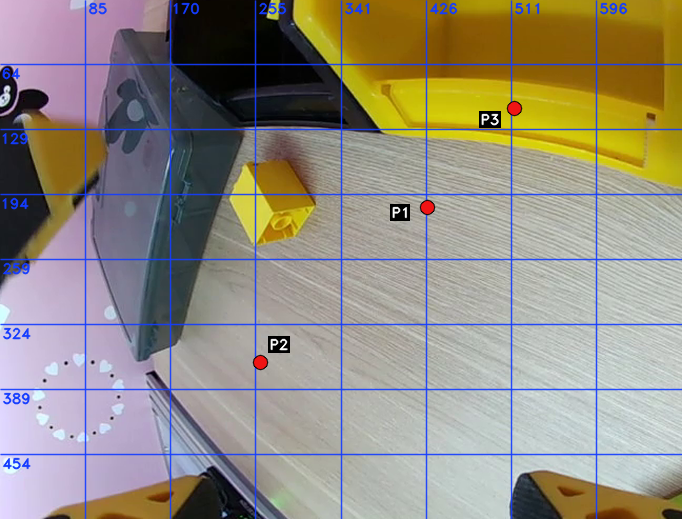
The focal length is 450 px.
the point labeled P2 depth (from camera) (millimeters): 352
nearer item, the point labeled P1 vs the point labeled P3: point labeled P3
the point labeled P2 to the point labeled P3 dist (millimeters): 289
